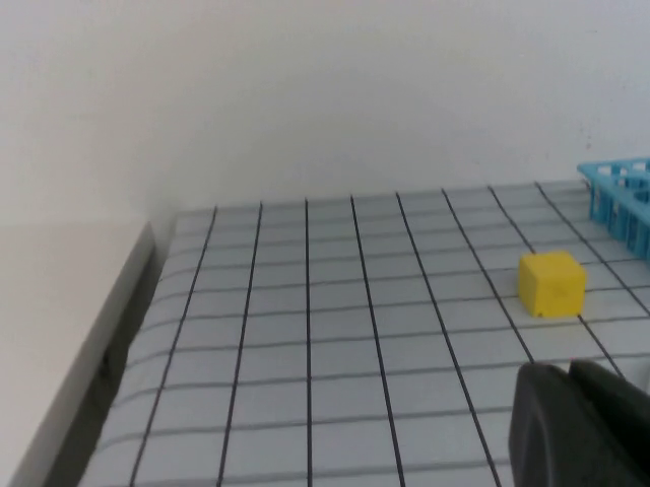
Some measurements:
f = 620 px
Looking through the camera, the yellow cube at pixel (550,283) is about 460 millimeters away.
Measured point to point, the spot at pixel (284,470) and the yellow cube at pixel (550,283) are 239 millimeters apart.
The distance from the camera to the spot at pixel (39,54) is 647 millimeters.
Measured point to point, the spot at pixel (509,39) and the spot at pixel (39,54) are 485 millimeters apart.
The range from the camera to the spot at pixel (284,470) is 356 millimeters.
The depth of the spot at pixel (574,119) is 677 millimeters.
